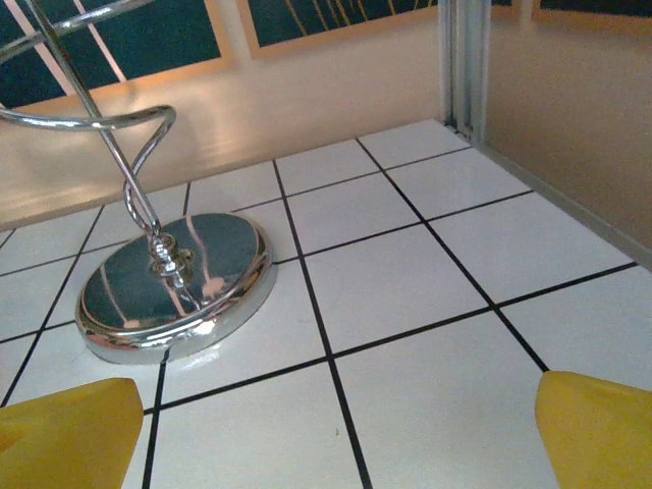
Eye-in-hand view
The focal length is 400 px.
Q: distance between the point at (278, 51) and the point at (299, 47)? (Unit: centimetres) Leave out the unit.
2.3

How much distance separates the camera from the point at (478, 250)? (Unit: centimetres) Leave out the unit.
28.0

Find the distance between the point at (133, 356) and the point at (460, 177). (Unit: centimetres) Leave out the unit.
29.7

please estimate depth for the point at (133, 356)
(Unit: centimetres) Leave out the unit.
24.7

